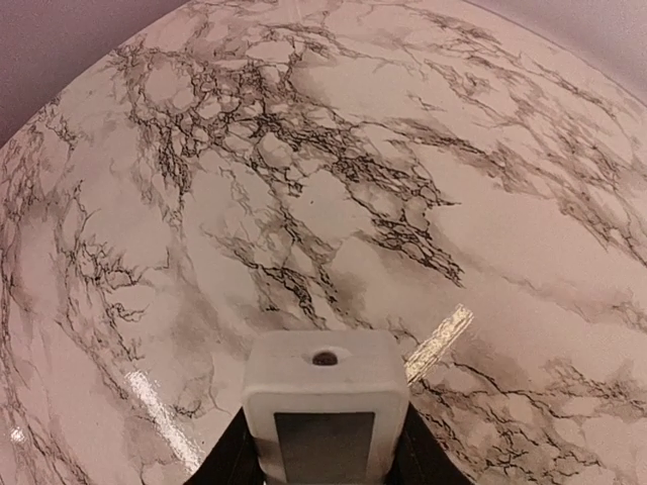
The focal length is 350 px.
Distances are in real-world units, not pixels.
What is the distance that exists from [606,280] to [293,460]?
22.9cm

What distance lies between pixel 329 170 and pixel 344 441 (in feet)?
0.66

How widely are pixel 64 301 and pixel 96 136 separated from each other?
0.606ft

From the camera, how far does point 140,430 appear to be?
178mm

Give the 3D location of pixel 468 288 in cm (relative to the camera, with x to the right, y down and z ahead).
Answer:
(9.1, 2.9, 19.3)

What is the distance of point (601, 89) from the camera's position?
0.26 metres

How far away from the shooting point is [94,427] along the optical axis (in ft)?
0.59

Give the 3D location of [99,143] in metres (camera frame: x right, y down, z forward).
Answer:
(-0.224, -0.100, 0.305)

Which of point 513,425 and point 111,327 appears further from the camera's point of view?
point 111,327

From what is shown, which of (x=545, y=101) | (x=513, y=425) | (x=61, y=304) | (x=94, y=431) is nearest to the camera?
(x=513, y=425)

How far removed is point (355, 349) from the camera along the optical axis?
0.245 feet

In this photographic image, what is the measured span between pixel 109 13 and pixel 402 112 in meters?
0.50

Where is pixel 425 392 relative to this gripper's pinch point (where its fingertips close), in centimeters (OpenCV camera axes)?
(5.7, 3.2, 7.7)

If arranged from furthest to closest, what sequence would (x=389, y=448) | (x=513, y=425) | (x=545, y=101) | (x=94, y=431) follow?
(x=545, y=101), (x=94, y=431), (x=513, y=425), (x=389, y=448)

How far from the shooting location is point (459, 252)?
0.670 ft

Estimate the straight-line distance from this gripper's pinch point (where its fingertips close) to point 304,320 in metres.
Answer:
0.11

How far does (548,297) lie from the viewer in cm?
18.1

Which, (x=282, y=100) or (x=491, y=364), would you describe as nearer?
(x=491, y=364)

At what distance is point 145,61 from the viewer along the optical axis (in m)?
0.37

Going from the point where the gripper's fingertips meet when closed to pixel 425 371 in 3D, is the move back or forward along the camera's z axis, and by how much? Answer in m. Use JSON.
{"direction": "forward", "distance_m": 0.082}

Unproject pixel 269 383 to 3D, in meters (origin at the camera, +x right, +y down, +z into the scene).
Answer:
(-0.009, 0.029, 0.066)

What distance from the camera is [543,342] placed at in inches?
6.72

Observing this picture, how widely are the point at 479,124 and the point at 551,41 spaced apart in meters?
0.20

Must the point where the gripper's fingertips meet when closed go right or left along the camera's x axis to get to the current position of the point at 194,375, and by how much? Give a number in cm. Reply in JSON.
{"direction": "left", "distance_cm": 7.5}

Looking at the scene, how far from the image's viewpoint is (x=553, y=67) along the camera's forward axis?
10.76 inches

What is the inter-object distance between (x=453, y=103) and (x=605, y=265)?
6.87 inches

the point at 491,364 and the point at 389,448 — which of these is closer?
the point at 389,448
